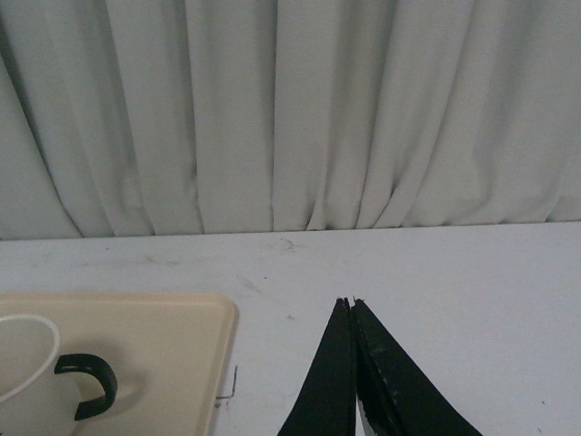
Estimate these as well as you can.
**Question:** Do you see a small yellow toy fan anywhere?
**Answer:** Nope.

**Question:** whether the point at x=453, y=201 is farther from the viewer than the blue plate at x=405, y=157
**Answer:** Not in view.

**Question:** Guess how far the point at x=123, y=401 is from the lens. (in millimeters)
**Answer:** 375 millimeters.

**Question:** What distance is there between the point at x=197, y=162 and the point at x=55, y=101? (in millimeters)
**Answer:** 165 millimeters.

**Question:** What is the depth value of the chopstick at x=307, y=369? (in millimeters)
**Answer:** Not in this picture.

